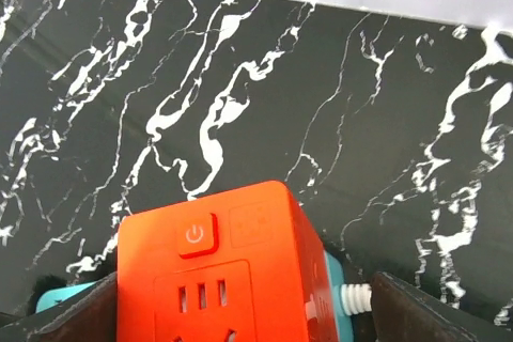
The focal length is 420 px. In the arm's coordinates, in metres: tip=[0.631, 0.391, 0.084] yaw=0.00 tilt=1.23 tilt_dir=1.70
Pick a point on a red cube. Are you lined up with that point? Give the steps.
Red cube: at (218, 299)
Going straight down, the gripper lands at: (249, 283)
Error right in the picture ≈ 0.007 m, after correcting for the viewing angle (in raw pixels, the point is left of the landing spot)
Error up in the picture ≈ -0.012 m
Picture right, in the arm's axes = (cos(yaw), sin(yaw)) = (cos(0.00), sin(0.00)) = (1.000, 0.000)
Picture up, in the arm's axes = (-sin(yaw), cos(yaw)) = (0.000, 1.000)
Move = error right · picture right + error up · picture up = 0.007 · (1.000, 0.000) + (-0.012) · (0.000, 1.000) = (0.007, -0.012) m
Goal = tip + move = (0.631, 0.391) + (0.007, -0.012) = (0.638, 0.379) m
Length of the move = √(0.007² + (-0.012)²) = 0.014 m
Lined up (within 0.02 m)? 0.014 < 0.02, so yes
